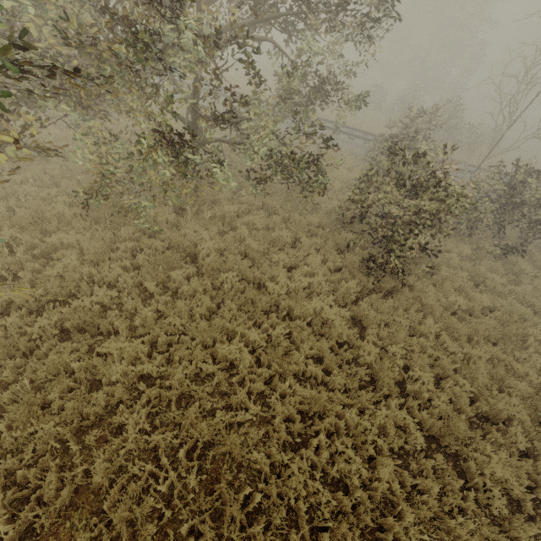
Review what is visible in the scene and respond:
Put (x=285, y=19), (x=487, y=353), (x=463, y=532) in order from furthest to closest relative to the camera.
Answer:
(x=285, y=19) > (x=487, y=353) > (x=463, y=532)

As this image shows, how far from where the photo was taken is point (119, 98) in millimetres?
6773

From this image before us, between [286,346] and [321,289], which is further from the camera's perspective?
[321,289]

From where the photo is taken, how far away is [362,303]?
7.22 meters

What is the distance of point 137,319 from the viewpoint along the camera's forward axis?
5.83 m

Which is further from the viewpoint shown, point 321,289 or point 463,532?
point 321,289

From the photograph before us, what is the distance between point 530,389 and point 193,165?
9094mm

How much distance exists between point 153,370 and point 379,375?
4570mm

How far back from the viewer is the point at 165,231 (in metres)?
7.72

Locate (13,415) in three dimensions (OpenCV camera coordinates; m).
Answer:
(-3.71, 2.09, 3.90)

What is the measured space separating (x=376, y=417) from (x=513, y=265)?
9.73 metres

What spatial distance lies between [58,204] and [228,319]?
5.55 meters

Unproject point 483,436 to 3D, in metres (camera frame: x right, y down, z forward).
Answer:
(4.57, 3.57, 5.82)

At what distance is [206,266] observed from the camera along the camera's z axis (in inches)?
265

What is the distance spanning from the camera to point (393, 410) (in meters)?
5.40

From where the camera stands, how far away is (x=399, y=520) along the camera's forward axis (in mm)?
4402

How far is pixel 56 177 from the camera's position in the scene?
8.32m

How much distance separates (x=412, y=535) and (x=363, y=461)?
41.9 inches

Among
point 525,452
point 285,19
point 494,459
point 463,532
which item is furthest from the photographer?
point 285,19

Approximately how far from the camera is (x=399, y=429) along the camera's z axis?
525 centimetres

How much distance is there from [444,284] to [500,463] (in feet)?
16.1

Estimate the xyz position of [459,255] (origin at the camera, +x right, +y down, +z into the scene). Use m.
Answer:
(7.38, -0.58, 10.57)
